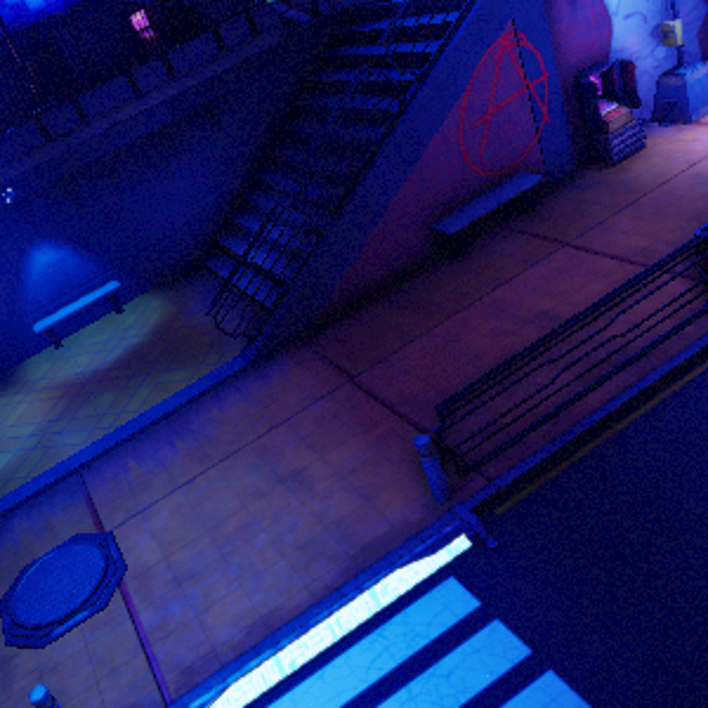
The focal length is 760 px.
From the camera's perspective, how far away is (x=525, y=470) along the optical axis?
408 inches

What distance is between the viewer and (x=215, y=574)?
10.5 meters

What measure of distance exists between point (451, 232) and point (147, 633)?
31.3ft

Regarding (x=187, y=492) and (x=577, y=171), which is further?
(x=577, y=171)

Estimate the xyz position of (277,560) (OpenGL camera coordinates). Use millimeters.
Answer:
(-1107, -2846, -10343)

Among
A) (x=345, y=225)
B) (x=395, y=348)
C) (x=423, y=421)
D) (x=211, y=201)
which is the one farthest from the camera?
(x=211, y=201)

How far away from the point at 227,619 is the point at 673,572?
5.30m

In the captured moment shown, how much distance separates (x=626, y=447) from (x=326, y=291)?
22.3 feet

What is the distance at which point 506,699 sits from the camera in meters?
8.04

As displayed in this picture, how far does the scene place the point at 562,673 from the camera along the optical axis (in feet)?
26.6

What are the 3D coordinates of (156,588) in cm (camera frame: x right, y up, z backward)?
(-287, -338, -1058)

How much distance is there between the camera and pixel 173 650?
956cm

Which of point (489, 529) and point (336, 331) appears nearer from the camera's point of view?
point (489, 529)

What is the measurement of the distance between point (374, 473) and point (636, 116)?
11.8 metres

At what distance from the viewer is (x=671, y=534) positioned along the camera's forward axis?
30.0 feet

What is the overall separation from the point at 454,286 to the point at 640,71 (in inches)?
288

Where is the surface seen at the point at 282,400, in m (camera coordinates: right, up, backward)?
(-1.37, -0.84, -13.63)

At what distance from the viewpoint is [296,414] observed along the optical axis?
516 inches

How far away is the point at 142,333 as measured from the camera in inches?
701

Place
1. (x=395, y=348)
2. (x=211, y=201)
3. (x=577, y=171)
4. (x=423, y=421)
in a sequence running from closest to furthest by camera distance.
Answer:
(x=423, y=421), (x=395, y=348), (x=577, y=171), (x=211, y=201)

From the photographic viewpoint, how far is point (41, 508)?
13.2 meters

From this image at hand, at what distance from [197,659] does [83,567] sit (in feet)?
9.82

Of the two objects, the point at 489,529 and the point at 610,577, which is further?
the point at 489,529
